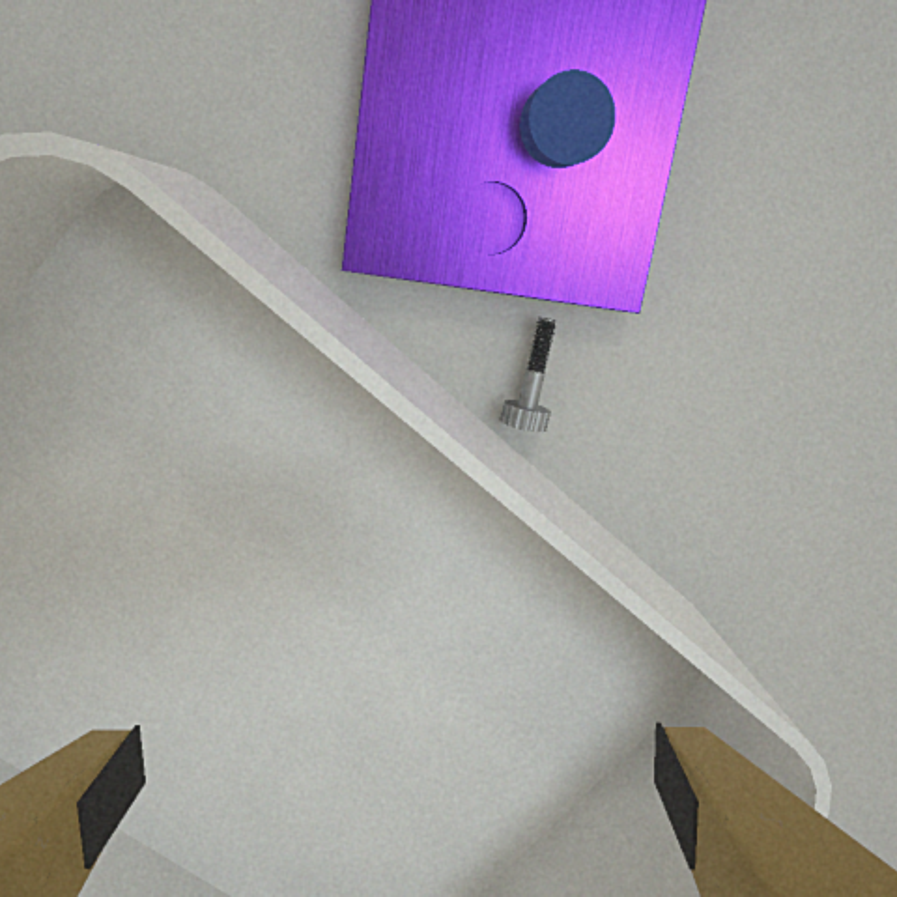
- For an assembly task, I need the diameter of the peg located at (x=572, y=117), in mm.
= 22
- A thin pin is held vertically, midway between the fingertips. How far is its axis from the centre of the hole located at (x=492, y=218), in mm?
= 82
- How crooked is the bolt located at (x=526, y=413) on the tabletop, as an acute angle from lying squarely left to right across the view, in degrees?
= 79
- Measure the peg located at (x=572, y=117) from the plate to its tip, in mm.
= 13
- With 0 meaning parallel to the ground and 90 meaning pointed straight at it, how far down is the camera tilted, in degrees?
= 73
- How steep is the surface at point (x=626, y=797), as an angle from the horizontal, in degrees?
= 90
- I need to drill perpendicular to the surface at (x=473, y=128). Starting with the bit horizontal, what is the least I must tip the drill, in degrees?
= 90
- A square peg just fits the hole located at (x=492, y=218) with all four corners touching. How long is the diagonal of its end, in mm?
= 19
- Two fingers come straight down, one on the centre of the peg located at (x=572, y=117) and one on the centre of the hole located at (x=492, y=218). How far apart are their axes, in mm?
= 30
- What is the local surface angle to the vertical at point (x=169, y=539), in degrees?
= 90
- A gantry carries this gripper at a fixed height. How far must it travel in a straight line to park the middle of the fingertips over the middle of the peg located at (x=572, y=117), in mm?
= 111
